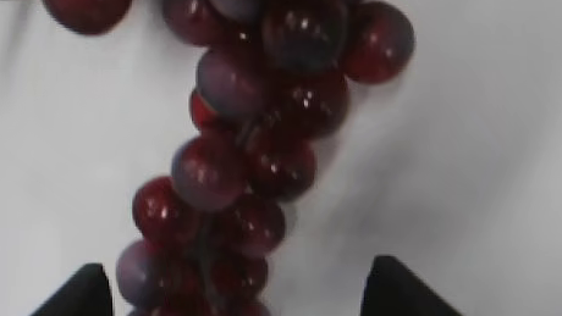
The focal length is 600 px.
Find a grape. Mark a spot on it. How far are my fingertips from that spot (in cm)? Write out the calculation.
Where the fingertips would meet: at (238, 312), depth ~ 12.1 cm
Grape: at (381, 43), depth ~ 12.9 cm
Ahead = object depth - fingertip depth = 12.9 - 12.1 = 0.8 cm
Right of the fingertips ~ 3.1 cm
Down from the fingertips ~ -5.6 cm
Straight-line distance = sqrt(ahead**2 + right**2 + down**2) = sqrt(0.8**2 + 3.1**2 + (-5.6)**2) = 6.5 cm
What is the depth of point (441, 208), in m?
0.174
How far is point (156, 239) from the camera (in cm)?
14.2
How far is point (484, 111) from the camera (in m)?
0.164
